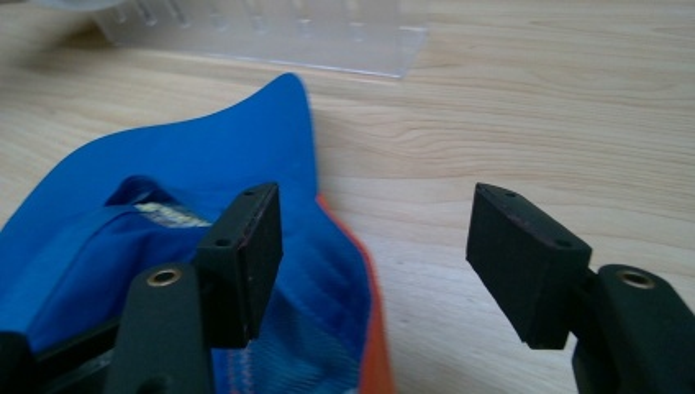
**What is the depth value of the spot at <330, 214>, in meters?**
0.180

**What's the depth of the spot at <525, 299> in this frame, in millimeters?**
77

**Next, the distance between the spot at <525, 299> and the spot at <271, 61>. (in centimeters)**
26.0

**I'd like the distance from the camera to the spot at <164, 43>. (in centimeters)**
31.5

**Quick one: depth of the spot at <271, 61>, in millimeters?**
281

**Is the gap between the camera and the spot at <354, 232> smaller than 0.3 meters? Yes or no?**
yes

